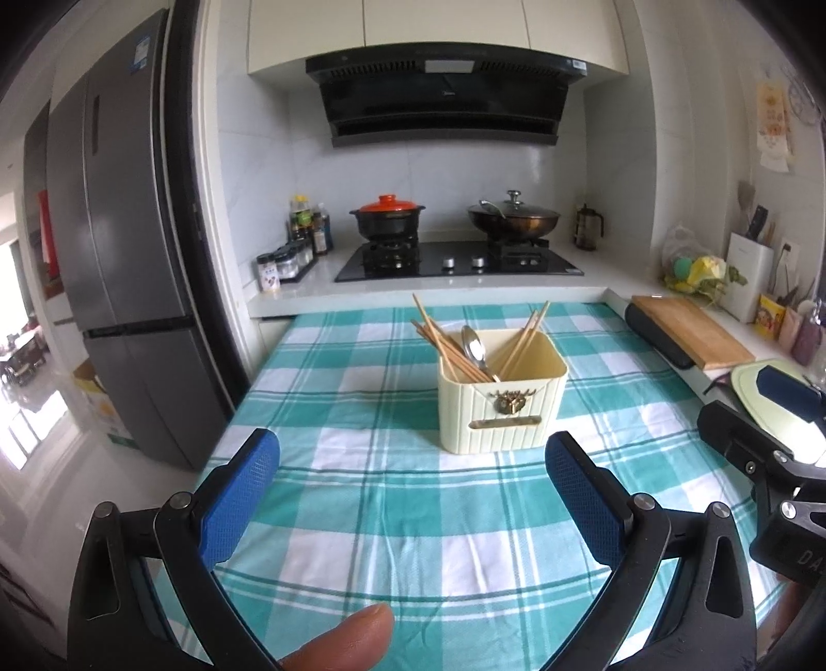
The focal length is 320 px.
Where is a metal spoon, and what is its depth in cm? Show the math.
Location: (471, 346)
Edge pixels: (463, 326), (486, 374)
Size in the image = sqrt((486 - 463)**2 + (374 - 326)**2) = 53 px
Real size ~ 7.5 cm
Distance = focal length * real size / size in the image = 320 * 7.5 / 53 = 45.3 cm
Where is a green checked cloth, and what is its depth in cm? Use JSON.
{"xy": [486, 572], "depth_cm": 26.5}
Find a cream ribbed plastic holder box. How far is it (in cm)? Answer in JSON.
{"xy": [483, 418], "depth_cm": 38.0}
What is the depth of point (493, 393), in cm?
35.8
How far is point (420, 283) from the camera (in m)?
0.841
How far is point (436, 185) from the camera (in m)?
1.189
